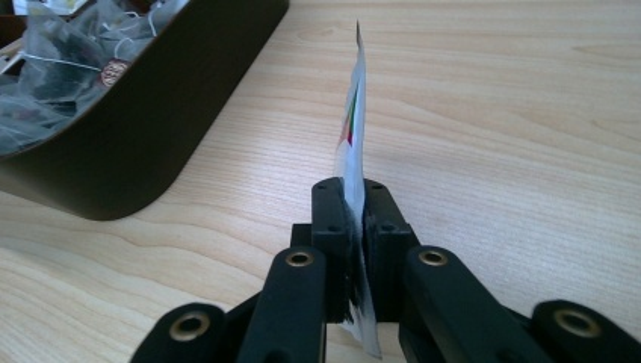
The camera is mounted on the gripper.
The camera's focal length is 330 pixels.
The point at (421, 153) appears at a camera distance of 17.1 cm.
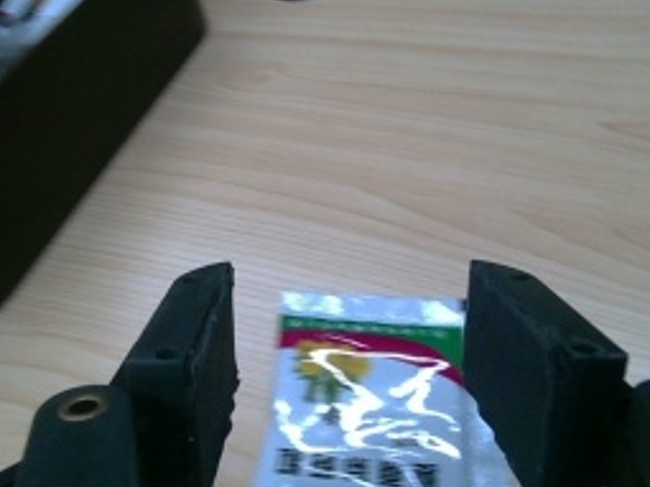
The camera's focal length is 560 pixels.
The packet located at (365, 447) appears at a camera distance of 15.7 cm.
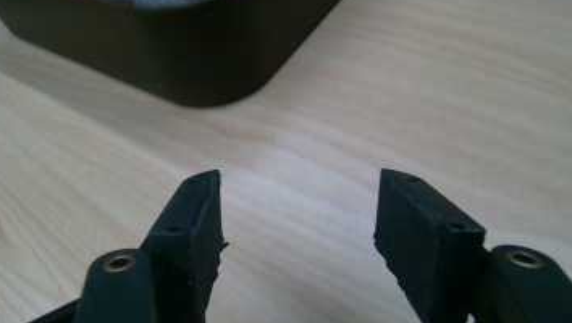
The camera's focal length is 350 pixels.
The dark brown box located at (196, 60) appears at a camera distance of 17.5 cm.
